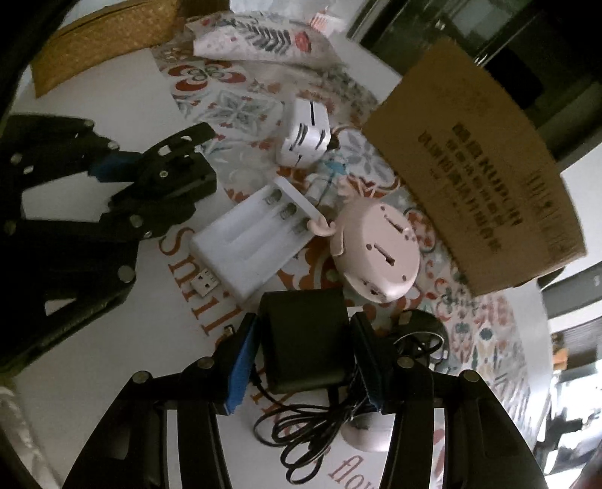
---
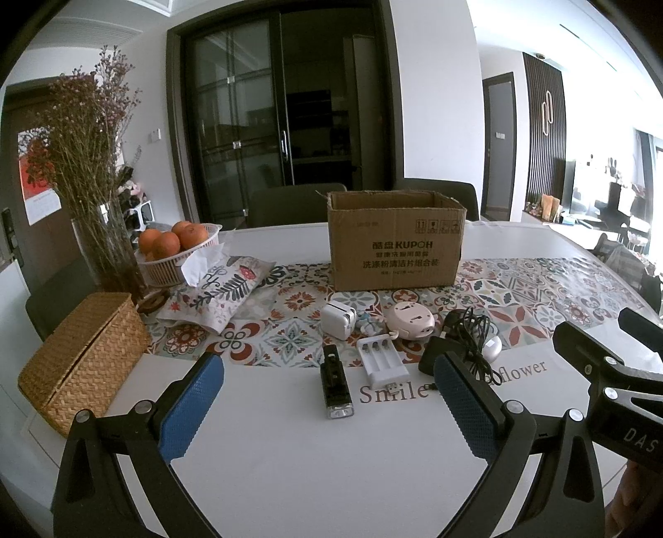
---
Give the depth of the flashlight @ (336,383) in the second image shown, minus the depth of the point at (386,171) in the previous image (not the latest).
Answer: 1.6 in.
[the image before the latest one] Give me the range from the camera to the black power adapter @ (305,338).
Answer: About 4.2 in.
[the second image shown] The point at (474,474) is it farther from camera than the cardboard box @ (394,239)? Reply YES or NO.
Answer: NO.
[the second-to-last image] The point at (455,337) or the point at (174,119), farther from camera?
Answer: The point at (455,337).
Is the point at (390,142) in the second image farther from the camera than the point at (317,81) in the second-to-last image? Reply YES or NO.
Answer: YES.
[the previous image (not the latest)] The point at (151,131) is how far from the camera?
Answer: About 5.5 in.
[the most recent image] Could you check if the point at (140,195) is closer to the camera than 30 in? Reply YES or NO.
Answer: NO.
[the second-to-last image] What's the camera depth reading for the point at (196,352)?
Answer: About 4.3 in.
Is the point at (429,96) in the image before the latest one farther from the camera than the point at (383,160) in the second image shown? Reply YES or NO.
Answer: NO.
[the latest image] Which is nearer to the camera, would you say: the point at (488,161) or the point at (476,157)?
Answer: The point at (476,157).
